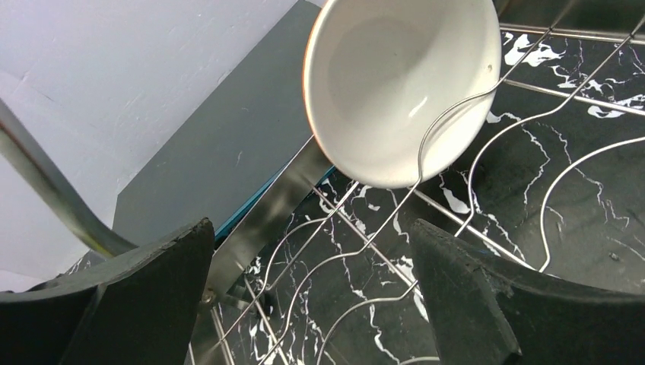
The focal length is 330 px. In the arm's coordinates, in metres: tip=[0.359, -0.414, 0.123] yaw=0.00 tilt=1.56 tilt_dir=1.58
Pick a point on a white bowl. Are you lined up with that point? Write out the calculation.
White bowl: at (404, 55)
Spot straight below the gripper: (405, 293)
Gap right in the image: about 0.059 m
Gap up in the image: about 0.101 m
Image right, in the arm's axes = (cos(yaw), sin(yaw)) = (cos(0.00), sin(0.00)) = (1.000, 0.000)
Image up, in the arm's axes = (-sin(yaw), cos(yaw)) = (0.000, 1.000)
Move = gap right * image right + gap up * image up = 0.059 * (1.000, 0.000) + 0.101 * (0.000, 1.000) = (0.059, 0.101) m
Goal = tip + move = (0.359, -0.414) + (0.059, 0.101) = (0.418, -0.313) m
Length of the move = sqrt(0.059^2 + 0.101^2) = 0.117 m
Lined up (within 0.02 m)? 0.117 >= 0.02, so no
